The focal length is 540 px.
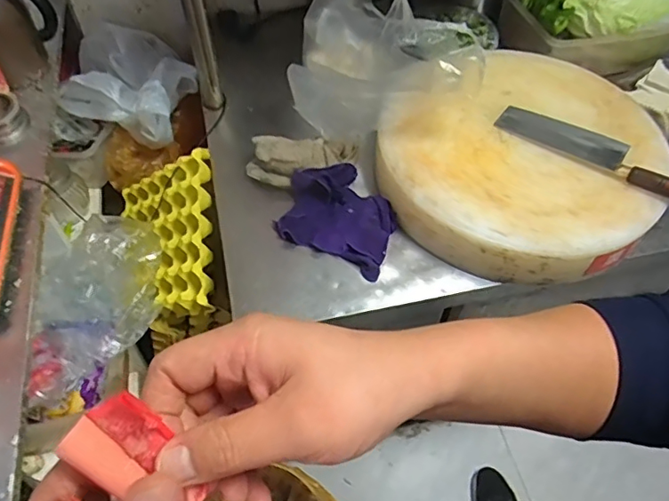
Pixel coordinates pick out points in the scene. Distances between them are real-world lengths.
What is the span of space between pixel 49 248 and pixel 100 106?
14.76 inches

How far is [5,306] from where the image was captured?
0.644 metres

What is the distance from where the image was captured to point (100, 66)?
3.626 feet

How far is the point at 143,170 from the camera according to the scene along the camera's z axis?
1.092 m

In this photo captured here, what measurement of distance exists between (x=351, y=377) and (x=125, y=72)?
101.9 centimetres

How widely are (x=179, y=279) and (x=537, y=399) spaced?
0.729m

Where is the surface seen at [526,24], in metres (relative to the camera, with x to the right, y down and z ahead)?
(0.390, -0.460, 1.084)

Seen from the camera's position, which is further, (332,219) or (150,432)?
(332,219)

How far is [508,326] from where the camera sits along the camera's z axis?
310 mm

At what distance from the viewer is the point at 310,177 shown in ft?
2.794

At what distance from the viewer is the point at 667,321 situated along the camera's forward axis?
1.118 ft

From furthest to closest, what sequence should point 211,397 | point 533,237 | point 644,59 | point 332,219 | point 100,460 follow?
point 644,59
point 332,219
point 533,237
point 211,397
point 100,460

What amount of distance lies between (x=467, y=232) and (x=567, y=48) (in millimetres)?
519

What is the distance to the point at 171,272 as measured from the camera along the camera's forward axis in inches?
37.33

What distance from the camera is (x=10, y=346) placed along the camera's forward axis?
62.4 centimetres

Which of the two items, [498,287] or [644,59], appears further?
[644,59]

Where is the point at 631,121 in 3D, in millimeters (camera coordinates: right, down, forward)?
(510, -222, 913)

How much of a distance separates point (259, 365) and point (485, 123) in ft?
2.538

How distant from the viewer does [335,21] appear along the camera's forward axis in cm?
91.6

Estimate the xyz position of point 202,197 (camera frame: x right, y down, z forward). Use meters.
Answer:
(-0.224, -0.090, 0.912)

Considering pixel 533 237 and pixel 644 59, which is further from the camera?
pixel 644 59

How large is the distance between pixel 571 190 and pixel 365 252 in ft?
1.080

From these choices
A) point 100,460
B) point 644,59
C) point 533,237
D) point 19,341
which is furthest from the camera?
point 644,59
